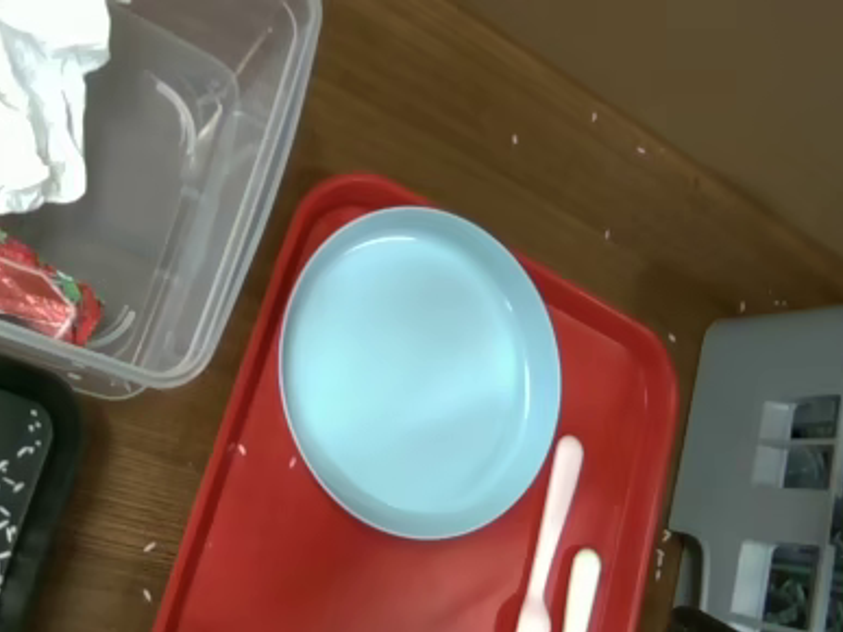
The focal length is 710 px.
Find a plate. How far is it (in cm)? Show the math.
Pixel: (417, 338)
Endpoints: (396, 211), (443, 536)
Size in the image = sqrt((443 - 396)**2 + (536 - 211)**2) = 328 px
Physical size ~ 18.3 cm
Depth = focal length * physical size / size in the image = 710 * 18.3 / 328 = 39.6 cm
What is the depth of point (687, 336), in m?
0.51
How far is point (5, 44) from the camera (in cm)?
28.8
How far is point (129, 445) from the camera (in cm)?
34.3
